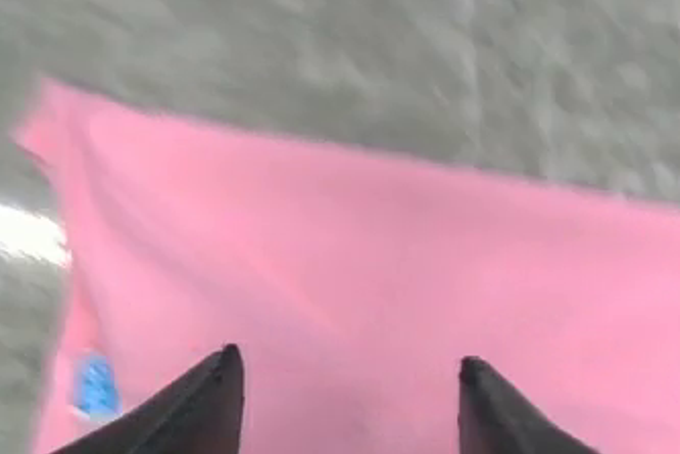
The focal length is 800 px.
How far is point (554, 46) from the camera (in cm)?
33.8
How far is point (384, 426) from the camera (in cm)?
31.0
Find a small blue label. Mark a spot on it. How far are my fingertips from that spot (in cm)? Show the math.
Where the fingertips would meet: pixel (349, 374), depth ≈ 14.9 cm
Small blue label: pixel (94, 397), depth ≈ 28.2 cm
Forward = object depth - fingertip depth = 28.2 - 14.9 = 13.3 cm
Right of the fingertips ≈ -9.5 cm
Down from the fingertips ≈ 2.4 cm
Total distance = √(forward² + right² + down²) = √(13.3² + (-9.5)² + 2.4²) = 16.5 cm
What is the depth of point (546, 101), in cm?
33.5
